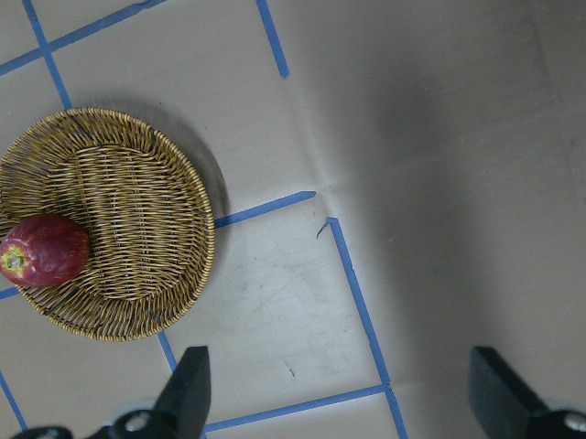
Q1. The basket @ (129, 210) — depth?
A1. About 471 mm.

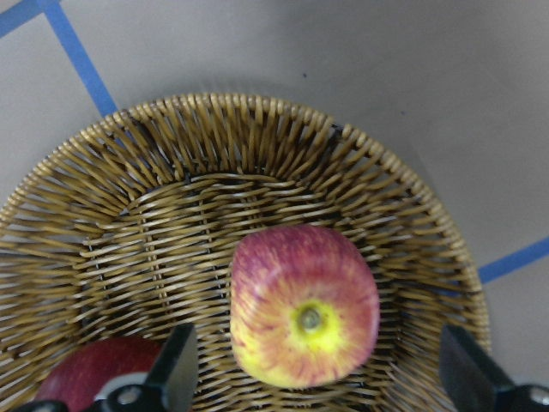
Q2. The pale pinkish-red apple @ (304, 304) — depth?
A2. About 154 mm.

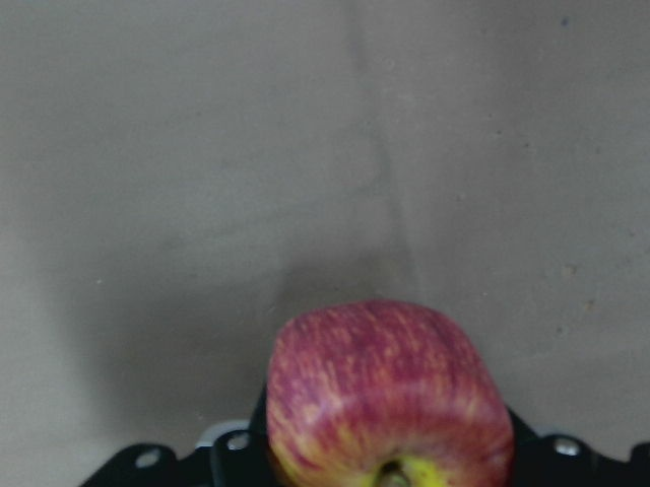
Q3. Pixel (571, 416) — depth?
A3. About 176 mm.

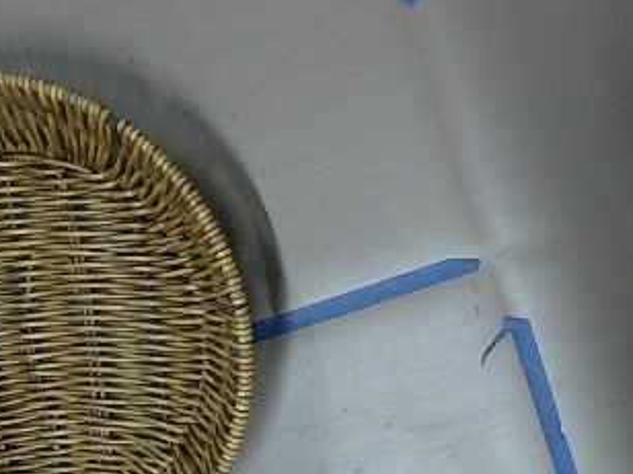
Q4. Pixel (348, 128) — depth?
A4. About 456 mm.

